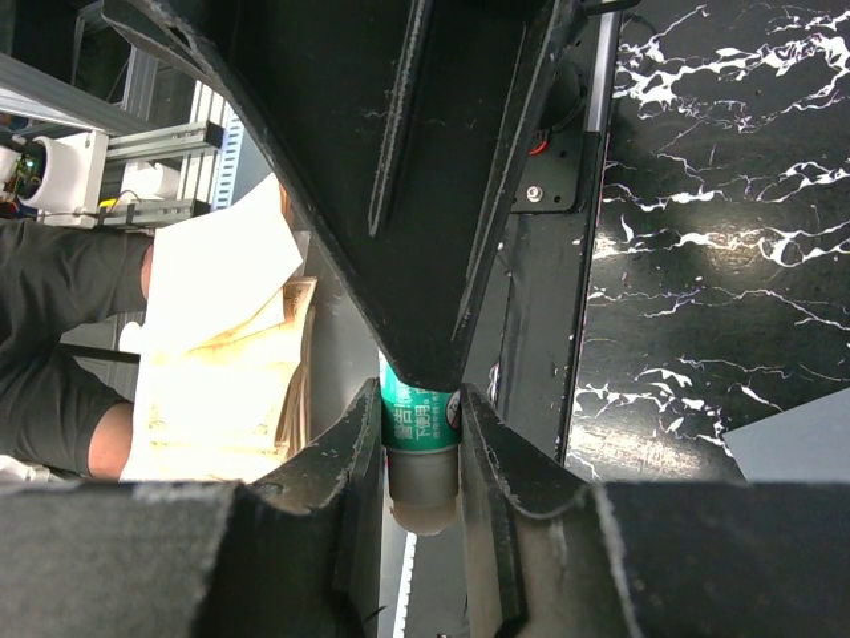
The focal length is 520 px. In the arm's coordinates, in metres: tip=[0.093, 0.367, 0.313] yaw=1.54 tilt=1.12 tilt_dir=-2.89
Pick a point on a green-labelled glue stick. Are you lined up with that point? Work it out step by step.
Green-labelled glue stick: pixel (420, 432)
Where the gripper would land if lowered vertically: (616, 406)
Error right in the picture ≈ 0.012 m (measured in the arm's xy plane; from this camera angle, the point appears left of the landing spot)
Error up in the picture ≈ -0.011 m
Picture right, in the arm's axes = (cos(yaw), sin(yaw)) = (cos(1.54), sin(1.54)) = (0.031, 1.000)
Picture up, in the arm's axes = (-sin(yaw), cos(yaw)) = (-1.000, 0.031)
Move = error right * picture right + error up * picture up = 0.012 * (0.031, 1.000) + (-0.011) * (-1.000, 0.031) = (0.011, 0.012) m
New position = tip + move = (0.093, 0.367) + (0.011, 0.012) = (0.104, 0.379) m
Length of the move = sqrt(0.011^2 + 0.012^2) = 0.016 m
Lined up (within 0.02 m)? 0.016 < 0.02, so yes
